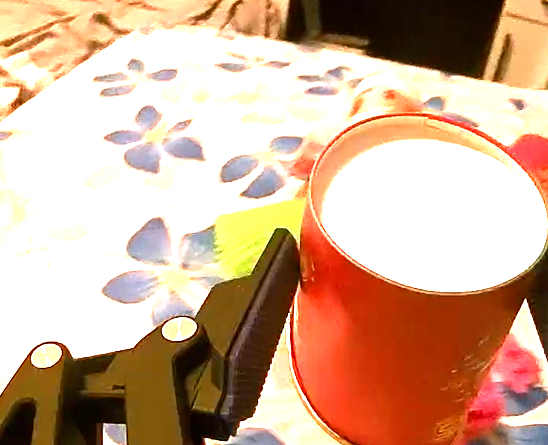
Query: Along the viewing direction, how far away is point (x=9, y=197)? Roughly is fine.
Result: 35 centimeters
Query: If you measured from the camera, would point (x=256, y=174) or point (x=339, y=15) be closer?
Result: point (x=256, y=174)
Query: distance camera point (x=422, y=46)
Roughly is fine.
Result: 150 centimeters
